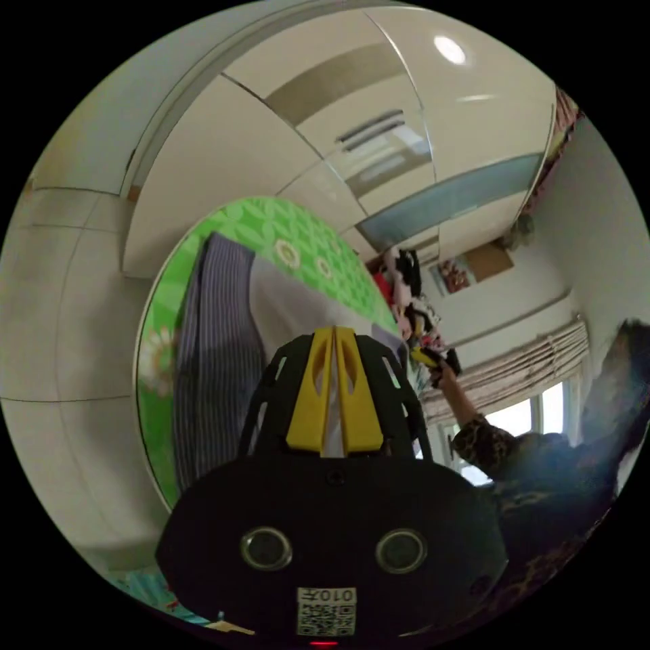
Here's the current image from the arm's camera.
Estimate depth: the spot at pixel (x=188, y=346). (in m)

About 0.147 m.

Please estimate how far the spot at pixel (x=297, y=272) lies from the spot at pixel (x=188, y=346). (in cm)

About 25.6 cm.

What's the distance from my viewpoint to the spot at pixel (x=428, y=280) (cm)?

About 231.9 cm.

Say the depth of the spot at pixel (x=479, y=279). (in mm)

About 1960 mm.

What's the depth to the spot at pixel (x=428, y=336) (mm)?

About 2270 mm.

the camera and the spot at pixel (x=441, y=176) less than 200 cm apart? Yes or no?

Yes.

